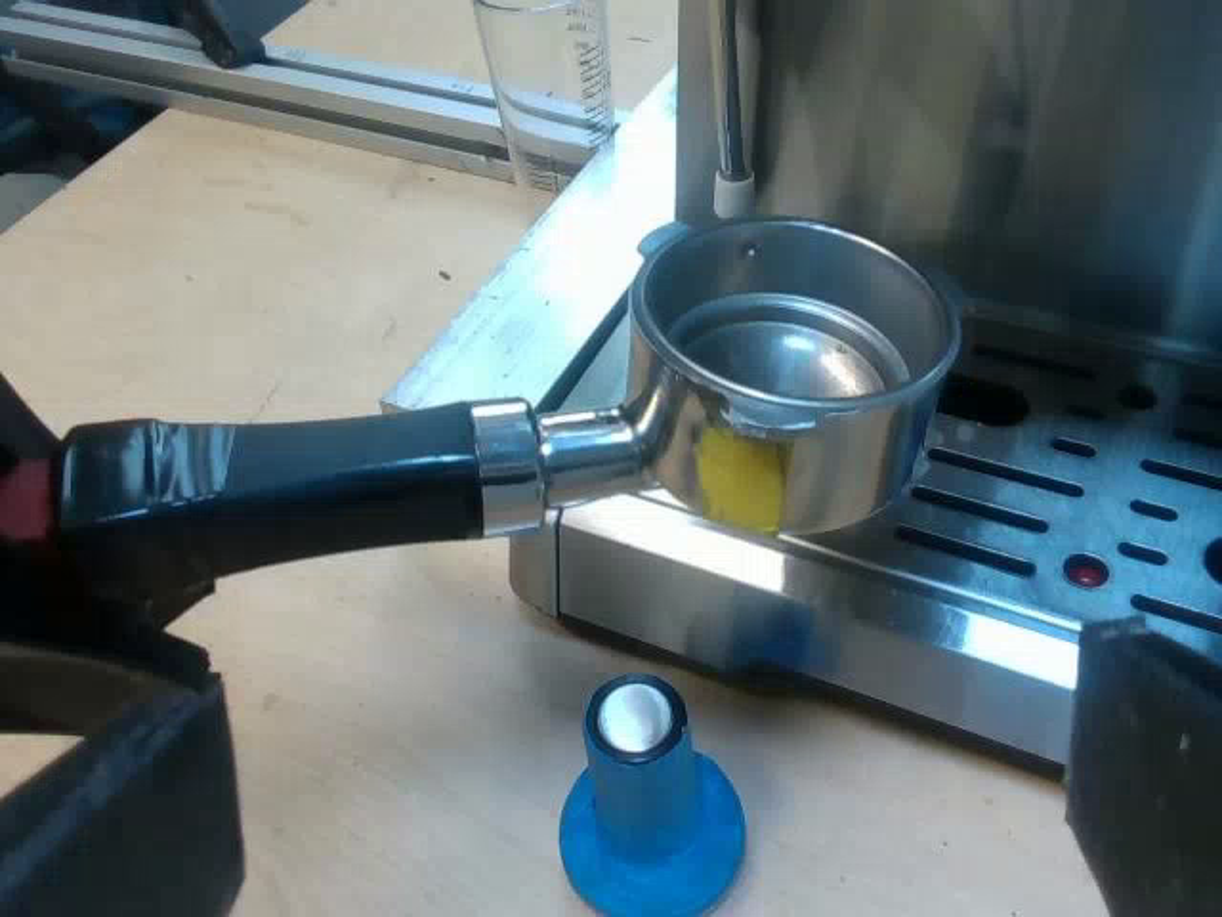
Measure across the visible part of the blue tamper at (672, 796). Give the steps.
True size: about 4.7 cm
Endpoints: (568, 796), (737, 796)
Size in the image = 737 - 568 = 169 px
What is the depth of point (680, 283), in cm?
22.9
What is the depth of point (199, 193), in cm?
56.7
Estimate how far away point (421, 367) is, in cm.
39.0
